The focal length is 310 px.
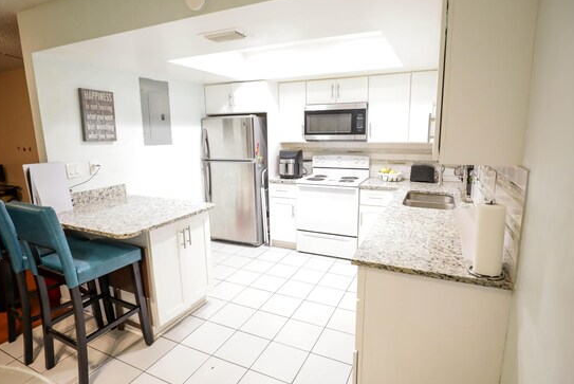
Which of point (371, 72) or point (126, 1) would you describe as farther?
point (371, 72)

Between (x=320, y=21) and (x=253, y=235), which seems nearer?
(x=320, y=21)

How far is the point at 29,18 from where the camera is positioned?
218cm

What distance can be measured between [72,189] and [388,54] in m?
3.09

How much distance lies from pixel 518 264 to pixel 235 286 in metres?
2.35

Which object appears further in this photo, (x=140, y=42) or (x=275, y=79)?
(x=275, y=79)

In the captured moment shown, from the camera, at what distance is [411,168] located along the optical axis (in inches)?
133

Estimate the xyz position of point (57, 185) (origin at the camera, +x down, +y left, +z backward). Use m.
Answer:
(-0.05, 1.75, -2.37)

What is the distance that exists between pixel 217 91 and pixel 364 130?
1905 millimetres

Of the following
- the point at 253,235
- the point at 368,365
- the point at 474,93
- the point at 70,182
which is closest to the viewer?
the point at 474,93

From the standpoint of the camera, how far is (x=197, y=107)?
3821 millimetres

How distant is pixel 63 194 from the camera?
2.41 meters

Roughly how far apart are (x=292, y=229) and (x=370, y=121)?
5.07 feet

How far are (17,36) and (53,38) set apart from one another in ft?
3.76

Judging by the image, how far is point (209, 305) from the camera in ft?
8.73

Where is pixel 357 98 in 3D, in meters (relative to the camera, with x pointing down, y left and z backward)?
(-1.03, -0.79, -3.36)

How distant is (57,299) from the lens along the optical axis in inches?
106

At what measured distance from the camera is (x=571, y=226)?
708mm

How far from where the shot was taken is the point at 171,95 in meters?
3.46

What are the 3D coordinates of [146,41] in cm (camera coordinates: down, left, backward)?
(-98, 91, -199)

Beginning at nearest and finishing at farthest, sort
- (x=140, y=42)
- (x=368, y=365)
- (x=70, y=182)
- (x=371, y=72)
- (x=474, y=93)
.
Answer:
(x=474, y=93), (x=368, y=365), (x=140, y=42), (x=70, y=182), (x=371, y=72)

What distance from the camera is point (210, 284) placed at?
2647 mm

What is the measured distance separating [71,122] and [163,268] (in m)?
1.46
